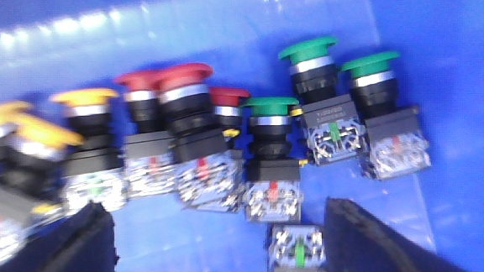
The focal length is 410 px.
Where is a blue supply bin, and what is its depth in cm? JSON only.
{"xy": [42, 23], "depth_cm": 27.6}
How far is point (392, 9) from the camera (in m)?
0.269
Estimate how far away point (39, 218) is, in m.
0.234
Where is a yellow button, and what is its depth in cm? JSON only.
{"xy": [89, 96], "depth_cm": 24.6}
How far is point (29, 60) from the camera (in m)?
0.273
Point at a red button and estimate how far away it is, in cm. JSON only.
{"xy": [180, 75], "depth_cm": 22.9}
